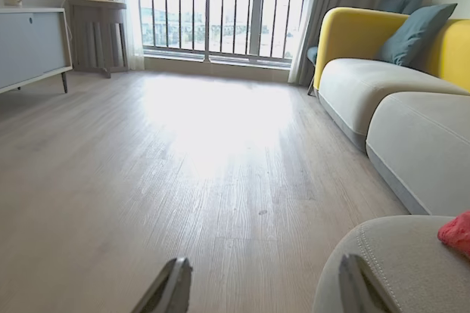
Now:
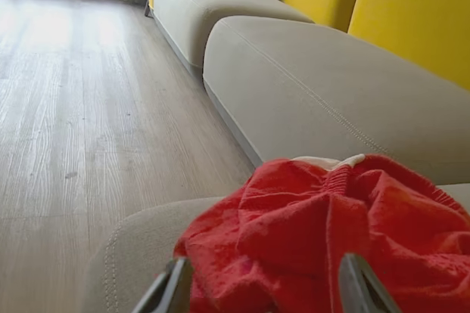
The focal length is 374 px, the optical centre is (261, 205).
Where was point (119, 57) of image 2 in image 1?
[290, 127]
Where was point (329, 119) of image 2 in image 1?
out of view
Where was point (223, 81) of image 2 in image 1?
[389, 145]
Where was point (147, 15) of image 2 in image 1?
[310, 94]
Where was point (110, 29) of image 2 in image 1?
[280, 105]
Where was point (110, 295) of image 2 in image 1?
[367, 257]
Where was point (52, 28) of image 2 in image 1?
[237, 104]
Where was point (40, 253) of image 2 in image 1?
[246, 264]
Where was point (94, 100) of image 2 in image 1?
[274, 158]
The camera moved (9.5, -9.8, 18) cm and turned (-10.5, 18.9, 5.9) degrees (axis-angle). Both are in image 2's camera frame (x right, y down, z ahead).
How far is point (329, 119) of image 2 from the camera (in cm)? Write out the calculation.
In image 1: out of view, so can't triangulate
Depth by eye ~ 70.8 cm
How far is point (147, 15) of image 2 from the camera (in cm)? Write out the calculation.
In image 1: (310, 94)
Lens distortion: small
Corrected for the turn = (310, 94) rotated by (10.5, -18.9, -5.9) degrees = (167, 13)
Parallax in x = 167 - 147 = 20 px
Pixels from centre = 167 - 261 = -94 px
Depth = (focal length * move right - pixels from centre * move ahead) / parallax = (374 * 9.5 - (-94) * 18) / 20 = (3553 - (-1692)) / 20 = 5245 / 20 = 262.2 cm
